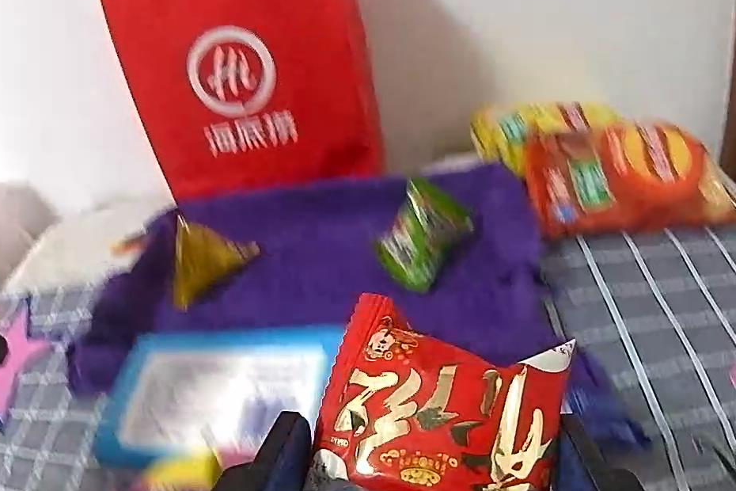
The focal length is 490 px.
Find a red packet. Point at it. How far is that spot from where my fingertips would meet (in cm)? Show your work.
Where the fingertips would meet: at (432, 432), depth: about 12.9 cm
Red packet: at (421, 422), depth: about 10.0 cm
Forward = object depth - fingertip depth = 10.0 - 12.9 = -2.9 cm
Right of the fingertips: about -0.2 cm
Down from the fingertips: about -1.1 cm
Straight-line distance = sqrt(forward^2 + right^2 + down^2) = sqrt((-2.9)^2 + (-0.2)^2 + (-1.1)^2) = 3.1 cm
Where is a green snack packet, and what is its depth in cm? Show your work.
Location: (430, 222)
Edge pixels: (390, 274), (448, 195)
Size in the image = sqrt((448 - 390)^2 + (274 - 195)^2) = 98 px
Real size: about 7.3 cm
Depth = focal length * real size / size in the image = 490 * 7.3 / 98 = 36.5 cm
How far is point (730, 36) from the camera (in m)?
0.47
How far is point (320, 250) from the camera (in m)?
0.41
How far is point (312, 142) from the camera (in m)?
0.43
